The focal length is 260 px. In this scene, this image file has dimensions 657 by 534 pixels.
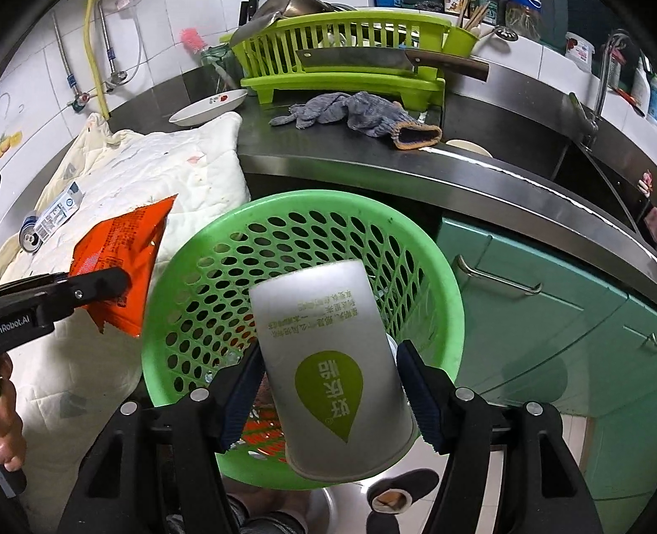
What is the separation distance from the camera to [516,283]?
26.7cm

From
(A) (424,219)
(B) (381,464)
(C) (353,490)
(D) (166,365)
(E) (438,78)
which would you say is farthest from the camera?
(C) (353,490)

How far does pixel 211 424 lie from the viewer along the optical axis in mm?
62

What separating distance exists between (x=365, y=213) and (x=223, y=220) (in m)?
0.150

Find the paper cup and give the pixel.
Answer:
(335, 372)

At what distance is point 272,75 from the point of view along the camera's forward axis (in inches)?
15.04

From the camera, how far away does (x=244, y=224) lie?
0.269 meters

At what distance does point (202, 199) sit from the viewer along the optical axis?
29.1 cm

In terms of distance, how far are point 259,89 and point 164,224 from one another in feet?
1.379

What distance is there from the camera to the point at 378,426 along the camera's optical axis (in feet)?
0.265

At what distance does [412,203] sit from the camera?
27.1 cm

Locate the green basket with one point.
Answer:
(447, 288)

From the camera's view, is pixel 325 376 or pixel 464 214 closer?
pixel 325 376

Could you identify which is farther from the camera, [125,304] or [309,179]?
[309,179]

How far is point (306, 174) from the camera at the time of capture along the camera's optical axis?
0.286m

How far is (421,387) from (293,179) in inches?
11.02

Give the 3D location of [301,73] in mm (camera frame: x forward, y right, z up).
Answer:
(361, -48, 344)

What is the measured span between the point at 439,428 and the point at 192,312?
0.258 m

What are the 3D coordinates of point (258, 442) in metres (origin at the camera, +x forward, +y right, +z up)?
(0.169, -0.058, -0.143)
